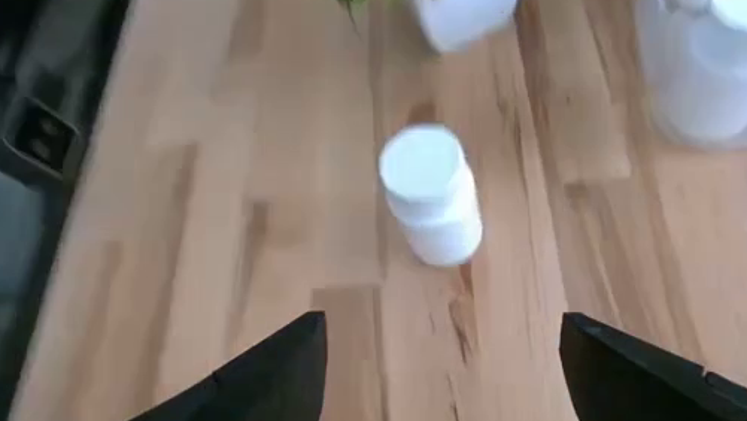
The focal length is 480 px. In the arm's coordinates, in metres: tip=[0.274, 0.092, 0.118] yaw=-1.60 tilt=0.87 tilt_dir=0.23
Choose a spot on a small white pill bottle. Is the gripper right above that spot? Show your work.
Small white pill bottle: at (428, 179)
Spot straight below the gripper: (510, 410)
Gap right in the image ≈ -0.018 m
Gap up in the image ≈ 0.082 m
Image right, in the arm's axes = (cos(yaw), sin(yaw)) = (cos(-1.60), sin(-1.60)) = (-0.029, -1.000)
Image up, in the arm's axes = (-sin(yaw), cos(yaw)) = (1.000, -0.029)
Move = gap right × image right + gap up × image up = -0.018 × (-0.029, -1.000) + 0.082 × (1.000, -0.029) = (0.083, 0.016) m
New position = tip + move = (0.274, 0.092) + (0.083, 0.016) = (0.357, 0.108) m
Length of the move = √(0.083² + 0.016²) = 0.085 m
Lined up (within 0.02 m)? 0.085 ≥ 0.02, so no
